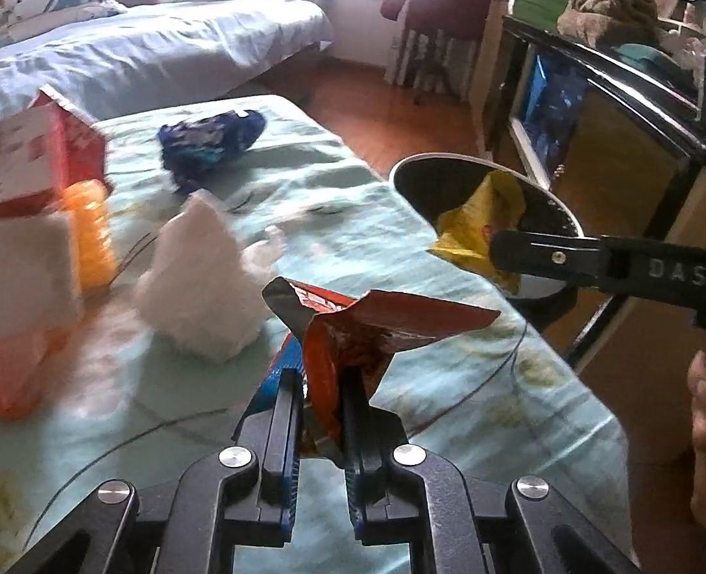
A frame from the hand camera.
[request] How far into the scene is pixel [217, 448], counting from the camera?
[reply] 0.154 metres.
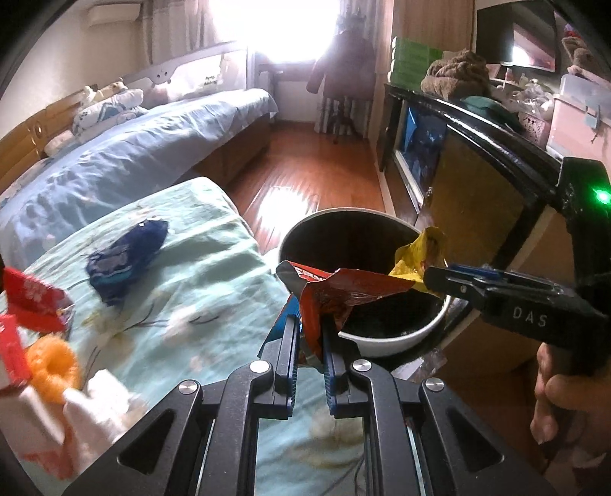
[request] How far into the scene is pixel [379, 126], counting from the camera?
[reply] 1.550 metres.
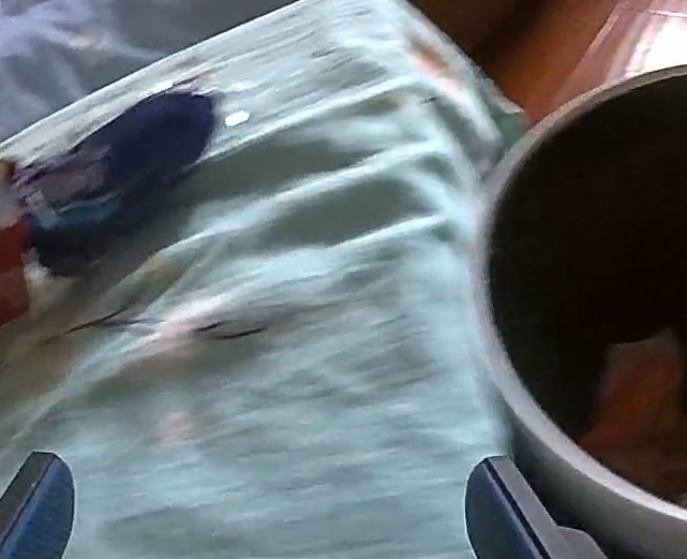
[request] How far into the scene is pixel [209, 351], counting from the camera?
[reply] 0.214 metres.
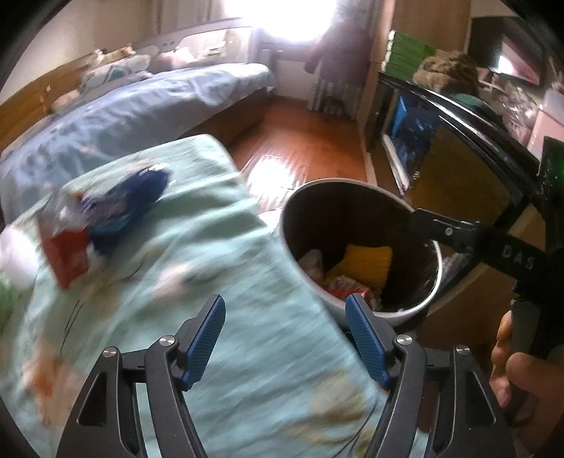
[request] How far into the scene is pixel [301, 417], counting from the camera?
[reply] 0.098 metres.
